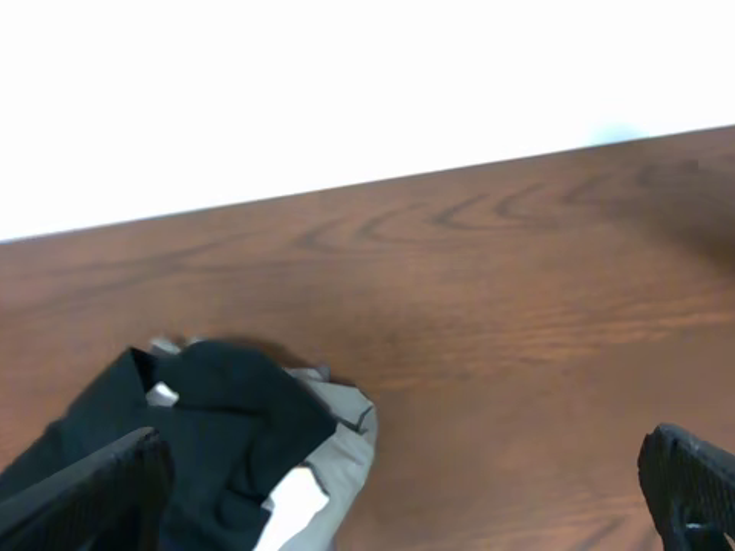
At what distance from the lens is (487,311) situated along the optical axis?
0.632 meters

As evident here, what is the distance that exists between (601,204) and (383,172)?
0.334 m

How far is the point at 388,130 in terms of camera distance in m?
0.710

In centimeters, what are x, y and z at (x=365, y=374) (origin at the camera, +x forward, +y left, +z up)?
(59.5, 0.1, -11.7)

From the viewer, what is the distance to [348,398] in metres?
0.532

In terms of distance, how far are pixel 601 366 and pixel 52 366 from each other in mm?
665

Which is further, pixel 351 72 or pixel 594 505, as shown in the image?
pixel 351 72

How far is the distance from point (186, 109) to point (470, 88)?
373 mm

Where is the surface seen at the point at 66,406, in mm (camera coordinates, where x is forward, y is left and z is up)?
(600, 346, -151)

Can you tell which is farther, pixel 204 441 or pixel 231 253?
pixel 231 253

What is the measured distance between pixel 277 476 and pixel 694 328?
52.5 cm

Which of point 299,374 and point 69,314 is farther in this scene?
point 69,314

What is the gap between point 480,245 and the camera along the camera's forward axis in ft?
2.279

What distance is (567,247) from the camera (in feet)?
2.237

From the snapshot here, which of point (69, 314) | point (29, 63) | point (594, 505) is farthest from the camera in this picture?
point (69, 314)

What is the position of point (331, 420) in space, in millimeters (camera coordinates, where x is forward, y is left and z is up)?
(481, 33, -139)

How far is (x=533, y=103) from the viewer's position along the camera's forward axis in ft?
2.327

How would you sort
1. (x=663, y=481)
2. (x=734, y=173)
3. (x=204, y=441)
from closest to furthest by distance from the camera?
(x=663, y=481) → (x=204, y=441) → (x=734, y=173)

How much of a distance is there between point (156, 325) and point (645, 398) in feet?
1.983

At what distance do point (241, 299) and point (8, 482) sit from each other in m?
0.317

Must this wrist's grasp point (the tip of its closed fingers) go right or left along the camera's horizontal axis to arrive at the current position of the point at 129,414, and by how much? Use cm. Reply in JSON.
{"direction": "left", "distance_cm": 20.2}

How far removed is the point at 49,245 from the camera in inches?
29.55

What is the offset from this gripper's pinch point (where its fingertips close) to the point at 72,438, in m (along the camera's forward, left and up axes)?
(0.320, 0.242, -0.097)

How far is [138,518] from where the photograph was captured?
0.087 m

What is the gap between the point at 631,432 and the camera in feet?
1.732

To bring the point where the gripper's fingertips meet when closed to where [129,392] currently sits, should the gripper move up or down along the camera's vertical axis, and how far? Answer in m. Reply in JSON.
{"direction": "down", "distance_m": 0.067}

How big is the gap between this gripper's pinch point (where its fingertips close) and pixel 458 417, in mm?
487
